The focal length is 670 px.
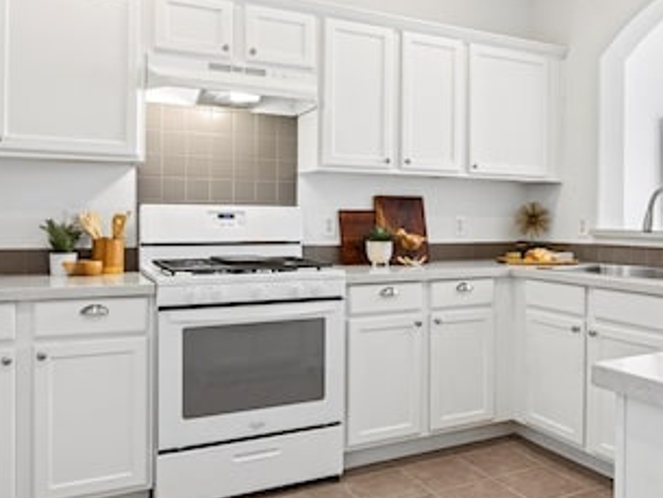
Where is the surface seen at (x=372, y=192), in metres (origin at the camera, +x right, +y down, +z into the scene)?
(0.25, -0.32, 3.74)

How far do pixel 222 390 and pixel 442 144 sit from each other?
1.69 metres

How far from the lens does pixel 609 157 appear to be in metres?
3.57

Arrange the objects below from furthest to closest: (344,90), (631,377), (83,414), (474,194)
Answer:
(474,194)
(344,90)
(83,414)
(631,377)

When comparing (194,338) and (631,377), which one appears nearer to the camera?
(631,377)

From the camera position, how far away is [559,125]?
3833mm

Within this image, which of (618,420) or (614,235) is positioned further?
(614,235)

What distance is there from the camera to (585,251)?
3.65 m

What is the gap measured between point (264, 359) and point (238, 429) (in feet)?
0.94

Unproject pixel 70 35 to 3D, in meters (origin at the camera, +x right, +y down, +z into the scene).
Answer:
(-1.03, -0.87, 2.86)

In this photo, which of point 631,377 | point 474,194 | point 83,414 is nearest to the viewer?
point 631,377

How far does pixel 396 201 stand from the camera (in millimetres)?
3778

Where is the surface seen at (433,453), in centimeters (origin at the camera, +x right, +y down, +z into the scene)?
(52, 100, 330)

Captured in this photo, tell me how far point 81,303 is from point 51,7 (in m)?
1.19

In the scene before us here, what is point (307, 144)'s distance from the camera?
3.38 m

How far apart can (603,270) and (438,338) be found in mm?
1047

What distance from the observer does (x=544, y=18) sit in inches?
157

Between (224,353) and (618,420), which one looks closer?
(618,420)

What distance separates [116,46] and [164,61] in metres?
0.19

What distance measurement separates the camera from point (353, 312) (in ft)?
10.0

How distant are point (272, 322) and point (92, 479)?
0.84 m

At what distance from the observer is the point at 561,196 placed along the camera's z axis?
386 centimetres

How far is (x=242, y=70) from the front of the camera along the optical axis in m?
3.09
